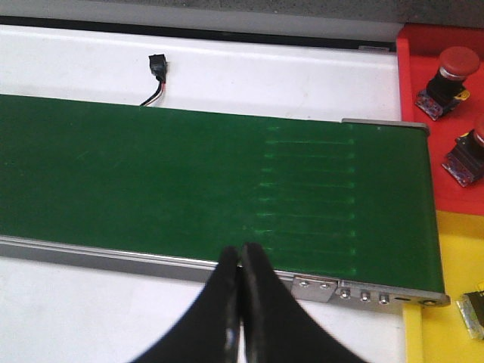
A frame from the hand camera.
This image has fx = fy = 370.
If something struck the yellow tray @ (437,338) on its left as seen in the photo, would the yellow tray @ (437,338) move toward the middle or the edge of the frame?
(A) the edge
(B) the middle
(A) the edge
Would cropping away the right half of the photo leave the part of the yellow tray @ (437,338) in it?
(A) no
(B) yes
(A) no
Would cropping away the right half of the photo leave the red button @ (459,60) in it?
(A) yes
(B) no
(B) no
